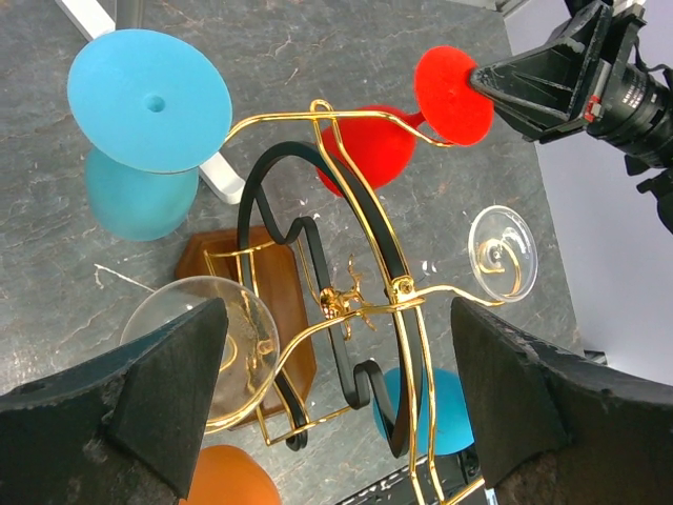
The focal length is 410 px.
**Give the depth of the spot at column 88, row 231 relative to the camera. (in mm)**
404 millimetres.

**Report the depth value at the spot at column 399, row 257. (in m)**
0.230 metres.

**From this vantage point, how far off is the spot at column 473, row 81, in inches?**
11.9 inches.

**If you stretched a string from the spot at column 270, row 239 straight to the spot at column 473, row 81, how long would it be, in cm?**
27.7 centimetres.

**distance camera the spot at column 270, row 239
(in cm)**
48.0 centimetres.

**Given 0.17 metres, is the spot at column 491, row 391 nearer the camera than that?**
Yes.

